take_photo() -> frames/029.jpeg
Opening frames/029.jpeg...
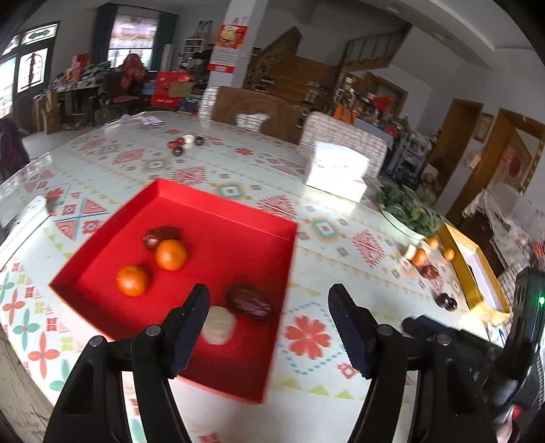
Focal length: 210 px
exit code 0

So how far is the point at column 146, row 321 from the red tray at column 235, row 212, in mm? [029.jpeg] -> 191 mm
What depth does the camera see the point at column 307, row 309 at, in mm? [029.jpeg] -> 235 mm
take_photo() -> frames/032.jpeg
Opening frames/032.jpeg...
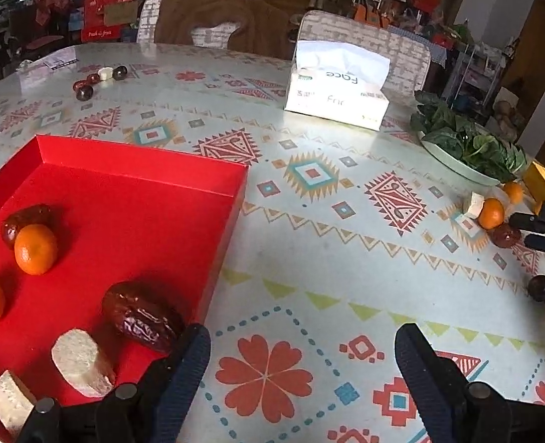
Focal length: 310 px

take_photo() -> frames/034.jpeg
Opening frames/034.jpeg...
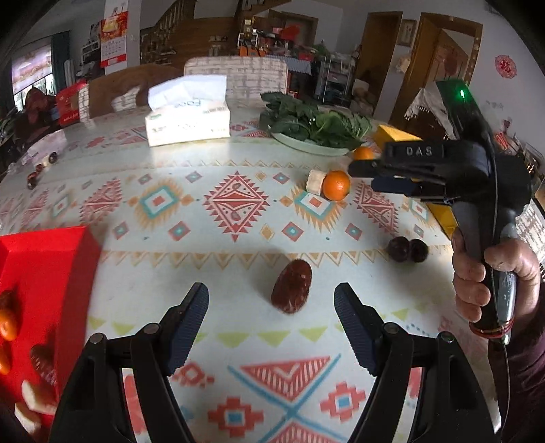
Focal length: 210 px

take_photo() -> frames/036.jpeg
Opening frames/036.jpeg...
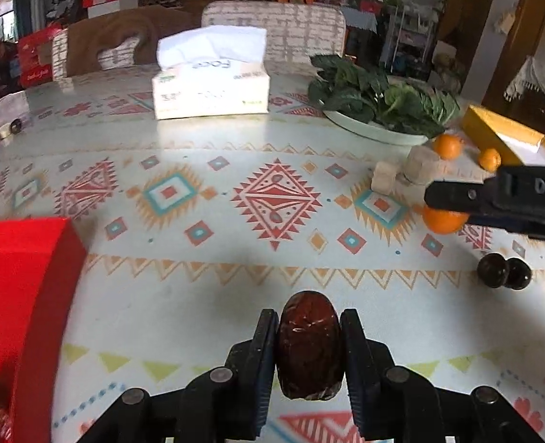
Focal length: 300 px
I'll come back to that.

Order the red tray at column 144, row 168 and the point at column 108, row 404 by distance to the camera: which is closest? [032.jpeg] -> the point at column 108, row 404
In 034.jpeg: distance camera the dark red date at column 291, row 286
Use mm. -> 142 mm
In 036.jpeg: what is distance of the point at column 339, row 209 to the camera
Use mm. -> 237 mm
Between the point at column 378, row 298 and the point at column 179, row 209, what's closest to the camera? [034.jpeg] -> the point at column 378, row 298
